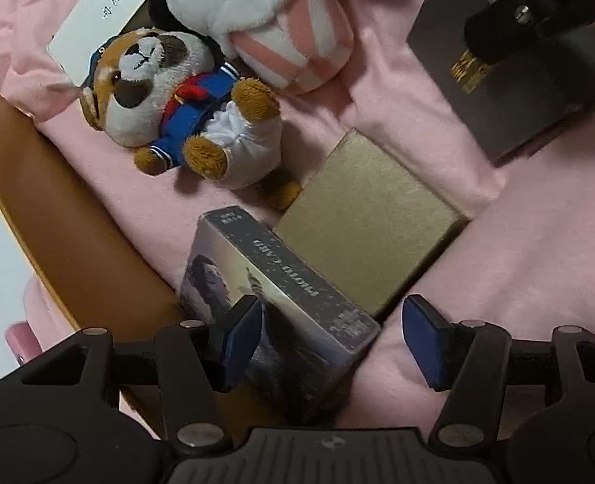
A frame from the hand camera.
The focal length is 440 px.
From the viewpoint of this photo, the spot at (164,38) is 7.8 inches away.
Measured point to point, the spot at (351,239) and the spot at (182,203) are 3.9 inches apart.
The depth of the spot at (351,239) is 7.0 inches.
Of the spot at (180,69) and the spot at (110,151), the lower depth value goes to the spot at (180,69).
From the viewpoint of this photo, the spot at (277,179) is 8.8 inches away.
